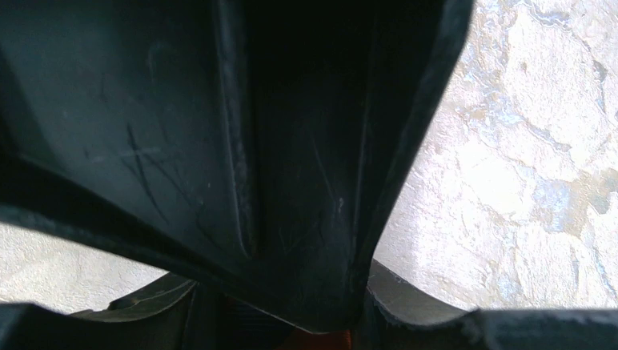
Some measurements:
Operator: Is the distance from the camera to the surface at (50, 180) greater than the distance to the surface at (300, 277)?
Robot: no
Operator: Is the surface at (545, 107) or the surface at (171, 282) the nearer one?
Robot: the surface at (171, 282)
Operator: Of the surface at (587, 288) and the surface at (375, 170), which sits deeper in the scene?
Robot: the surface at (587, 288)
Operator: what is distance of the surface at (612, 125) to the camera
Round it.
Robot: 16 cm
